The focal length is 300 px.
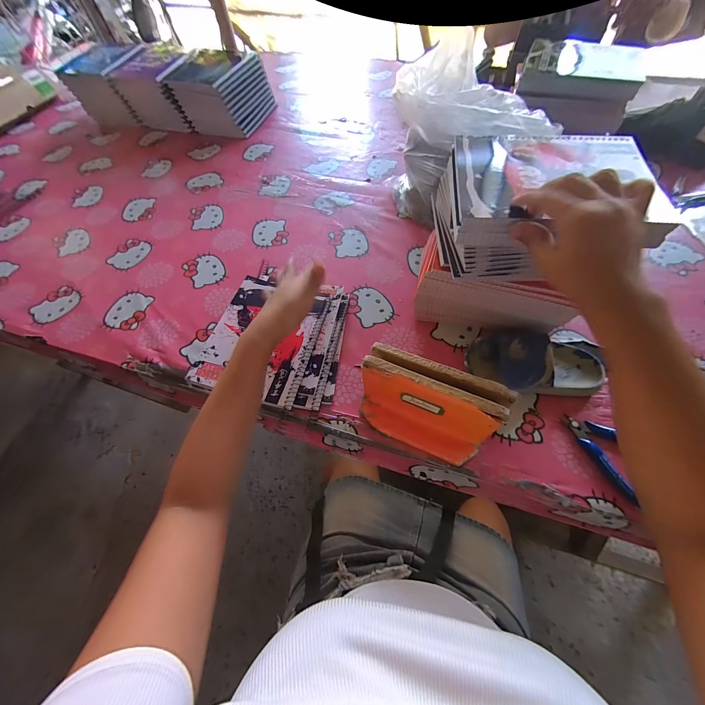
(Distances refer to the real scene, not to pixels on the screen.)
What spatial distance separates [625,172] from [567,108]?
0.43 m

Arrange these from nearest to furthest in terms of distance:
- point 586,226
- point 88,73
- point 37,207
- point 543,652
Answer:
1. point 543,652
2. point 586,226
3. point 37,207
4. point 88,73

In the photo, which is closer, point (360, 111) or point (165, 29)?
point (360, 111)

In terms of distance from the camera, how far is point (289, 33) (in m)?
1.67

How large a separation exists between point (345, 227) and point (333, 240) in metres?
0.04

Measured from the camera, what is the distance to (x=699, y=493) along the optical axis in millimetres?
215

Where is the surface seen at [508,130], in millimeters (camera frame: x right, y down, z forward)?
(244, -347, 465)

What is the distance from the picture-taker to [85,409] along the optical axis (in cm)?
133.6

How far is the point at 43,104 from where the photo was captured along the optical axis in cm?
92.9

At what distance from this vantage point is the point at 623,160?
0.32m

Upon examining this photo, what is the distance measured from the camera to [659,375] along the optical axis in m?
0.23

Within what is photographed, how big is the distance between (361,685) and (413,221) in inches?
24.88

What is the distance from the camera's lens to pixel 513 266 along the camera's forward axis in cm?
35.2

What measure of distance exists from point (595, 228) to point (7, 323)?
84.0cm

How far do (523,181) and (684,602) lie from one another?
0.38 metres

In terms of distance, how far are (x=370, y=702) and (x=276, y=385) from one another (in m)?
0.31

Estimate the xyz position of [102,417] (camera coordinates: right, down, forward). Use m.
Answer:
(-1.113, 0.289, 1.327)

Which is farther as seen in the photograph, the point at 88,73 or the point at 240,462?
the point at 88,73

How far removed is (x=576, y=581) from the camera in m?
0.97

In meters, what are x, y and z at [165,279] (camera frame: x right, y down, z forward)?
(-0.348, -0.136, 0.556)

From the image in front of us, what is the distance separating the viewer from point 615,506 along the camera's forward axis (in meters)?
0.34

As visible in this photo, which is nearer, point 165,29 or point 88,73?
point 88,73

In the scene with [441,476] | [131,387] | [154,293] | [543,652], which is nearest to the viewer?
[543,652]
